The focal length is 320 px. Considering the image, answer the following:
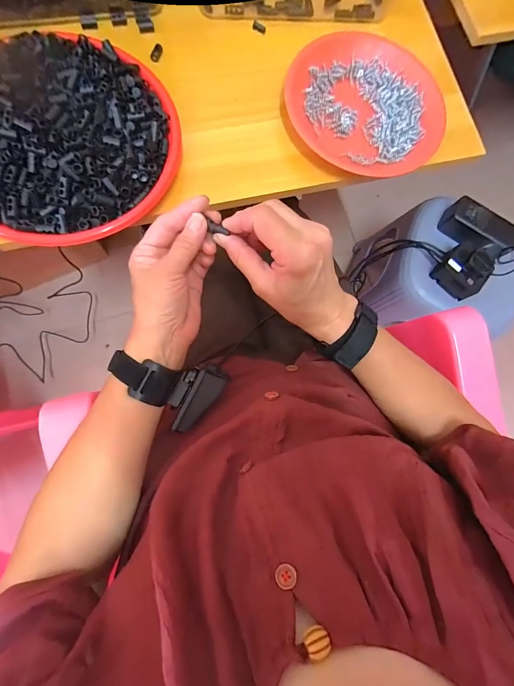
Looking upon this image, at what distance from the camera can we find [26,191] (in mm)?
308

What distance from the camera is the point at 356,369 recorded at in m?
0.315

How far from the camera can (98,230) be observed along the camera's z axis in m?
0.321

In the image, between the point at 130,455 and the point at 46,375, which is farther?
the point at 46,375

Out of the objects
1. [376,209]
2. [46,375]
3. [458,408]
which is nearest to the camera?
[458,408]

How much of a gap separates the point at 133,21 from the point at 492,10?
1192mm

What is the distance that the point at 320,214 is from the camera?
3.086ft

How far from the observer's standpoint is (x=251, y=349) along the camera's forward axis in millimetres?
425

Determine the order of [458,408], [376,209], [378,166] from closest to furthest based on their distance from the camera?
[458,408] < [378,166] < [376,209]

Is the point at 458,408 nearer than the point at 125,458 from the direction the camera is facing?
No

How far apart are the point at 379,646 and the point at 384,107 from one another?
51.6 centimetres

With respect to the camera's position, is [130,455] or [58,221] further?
[58,221]

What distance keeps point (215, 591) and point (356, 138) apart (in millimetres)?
468

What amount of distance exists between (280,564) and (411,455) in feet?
0.400

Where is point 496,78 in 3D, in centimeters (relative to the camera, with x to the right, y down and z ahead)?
(80.7, -89.1, 107.8)

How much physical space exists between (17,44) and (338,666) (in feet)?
1.816

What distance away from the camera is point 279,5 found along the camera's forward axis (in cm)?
40.9

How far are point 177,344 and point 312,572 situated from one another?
0.637 feet

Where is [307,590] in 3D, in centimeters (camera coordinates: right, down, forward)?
(2.9, 14.5, 18.8)

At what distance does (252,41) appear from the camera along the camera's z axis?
1.367ft

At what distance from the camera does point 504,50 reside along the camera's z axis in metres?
1.023

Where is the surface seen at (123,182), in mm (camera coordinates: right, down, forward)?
(-134, -160, 320)

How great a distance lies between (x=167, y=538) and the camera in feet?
0.672
